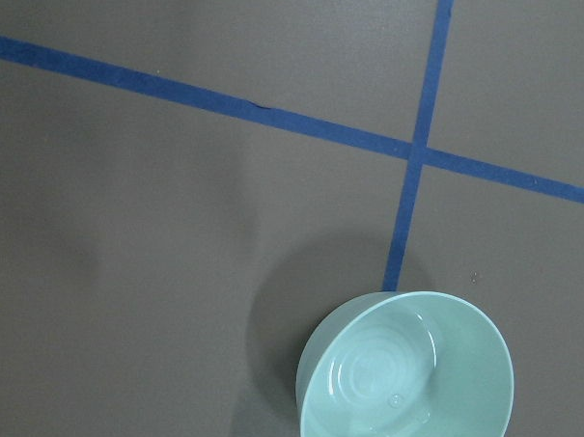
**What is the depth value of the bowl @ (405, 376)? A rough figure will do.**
approximately 10 inches

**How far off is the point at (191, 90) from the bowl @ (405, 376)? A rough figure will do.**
approximately 8 inches

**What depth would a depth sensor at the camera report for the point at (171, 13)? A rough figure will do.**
approximately 9 inches

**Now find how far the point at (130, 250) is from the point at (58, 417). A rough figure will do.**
approximately 4 inches

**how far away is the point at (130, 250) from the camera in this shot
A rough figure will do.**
approximately 9 inches

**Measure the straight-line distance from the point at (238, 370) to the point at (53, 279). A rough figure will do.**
approximately 4 inches

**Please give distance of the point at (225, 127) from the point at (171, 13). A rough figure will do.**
approximately 2 inches

